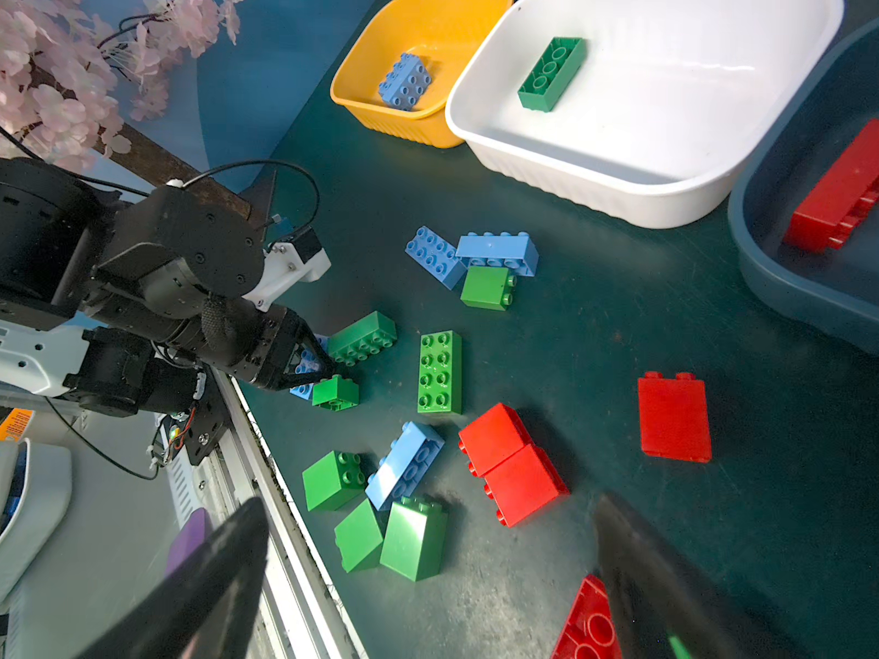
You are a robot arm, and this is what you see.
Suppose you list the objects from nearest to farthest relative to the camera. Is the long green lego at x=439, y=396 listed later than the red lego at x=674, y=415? Yes
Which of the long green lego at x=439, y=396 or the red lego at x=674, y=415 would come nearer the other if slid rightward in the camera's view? The long green lego
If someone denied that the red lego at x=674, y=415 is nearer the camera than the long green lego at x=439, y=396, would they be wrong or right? Wrong
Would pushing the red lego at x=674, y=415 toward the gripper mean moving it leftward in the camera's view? Yes
